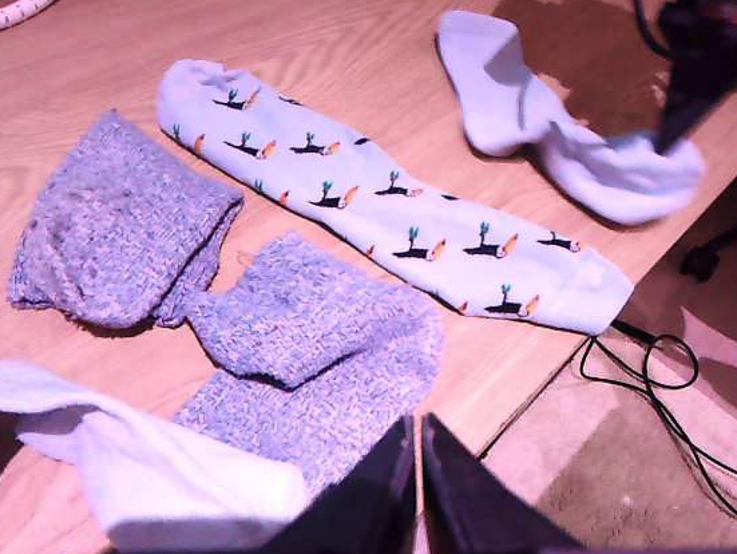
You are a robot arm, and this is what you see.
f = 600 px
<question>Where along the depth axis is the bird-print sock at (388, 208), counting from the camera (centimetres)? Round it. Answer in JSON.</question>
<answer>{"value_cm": 37}</answer>
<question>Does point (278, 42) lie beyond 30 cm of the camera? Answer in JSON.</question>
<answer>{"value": true}</answer>
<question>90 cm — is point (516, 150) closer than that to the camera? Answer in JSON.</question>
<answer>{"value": true}</answer>
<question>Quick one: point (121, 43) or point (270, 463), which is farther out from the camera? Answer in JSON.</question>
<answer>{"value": "point (121, 43)"}</answer>
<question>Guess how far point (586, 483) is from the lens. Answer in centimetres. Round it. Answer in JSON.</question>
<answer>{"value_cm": 110}</answer>
